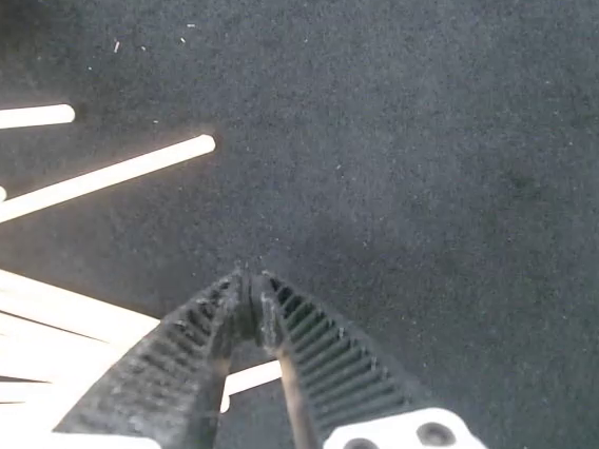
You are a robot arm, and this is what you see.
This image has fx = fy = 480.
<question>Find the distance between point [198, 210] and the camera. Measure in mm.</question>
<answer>157</answer>
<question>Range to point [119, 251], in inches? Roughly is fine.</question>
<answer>6</answer>
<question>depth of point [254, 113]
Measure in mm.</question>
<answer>161</answer>
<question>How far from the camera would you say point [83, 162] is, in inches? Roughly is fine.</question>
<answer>6</answer>
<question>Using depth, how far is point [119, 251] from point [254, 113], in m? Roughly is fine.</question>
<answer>0.06</answer>
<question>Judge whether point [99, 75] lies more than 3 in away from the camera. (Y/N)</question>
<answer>Y</answer>
